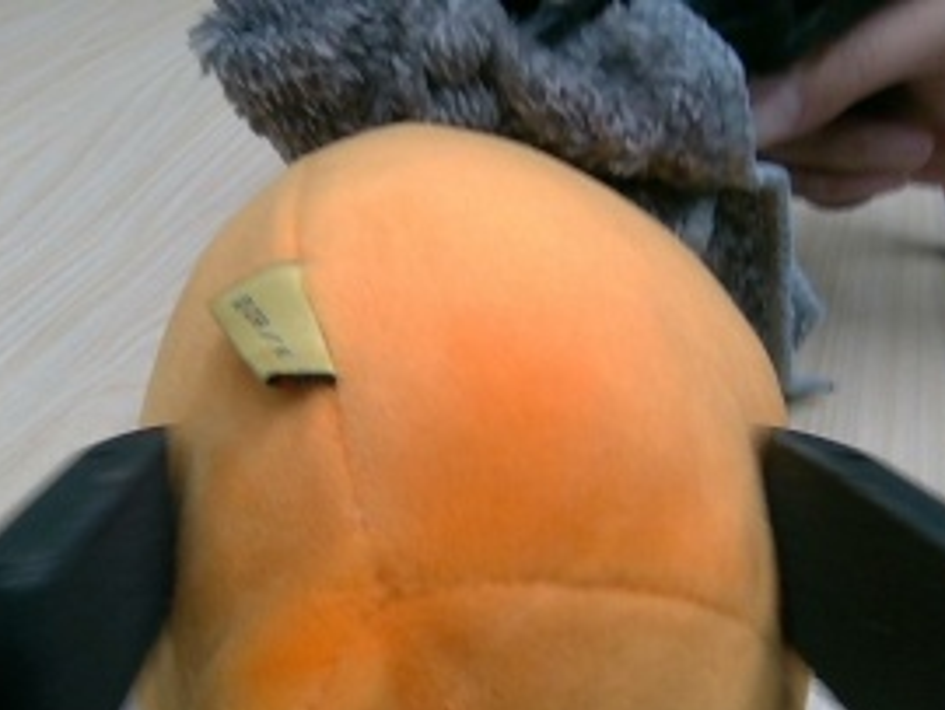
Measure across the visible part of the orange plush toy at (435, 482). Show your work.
Actual size ≈ 6.9 cm
Endpoints: (176, 482), (757, 482)
Size in pixels = 757 - 176 = 581 px
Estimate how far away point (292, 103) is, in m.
0.14
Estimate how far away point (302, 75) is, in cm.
14.1
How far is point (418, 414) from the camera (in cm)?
7.8
